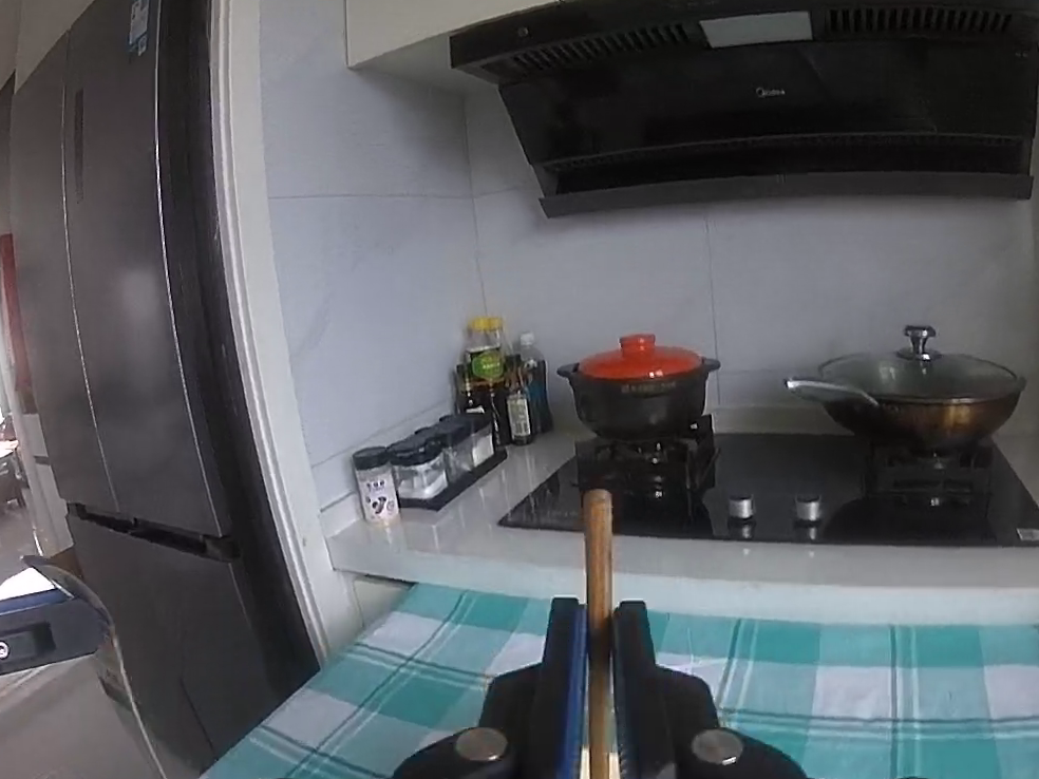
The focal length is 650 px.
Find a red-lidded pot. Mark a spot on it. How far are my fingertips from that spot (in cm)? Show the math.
Where the fingertips would meet: at (599, 623), depth ~ 12.9 cm
Red-lidded pot: at (643, 387), depth ~ 93.2 cm
Ahead = object depth - fingertip depth = 93.2 - 12.9 = 80.3 cm
Right of the fingertips ~ 7.0 cm
Down from the fingertips ~ -11.8 cm
Distance = sqrt(ahead**2 + right**2 + down**2) = sqrt(80.3**2 + 7.0**2 + (-11.8)**2) = 81.5 cm
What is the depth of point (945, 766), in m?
0.445
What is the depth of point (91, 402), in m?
1.025
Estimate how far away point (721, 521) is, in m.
0.844
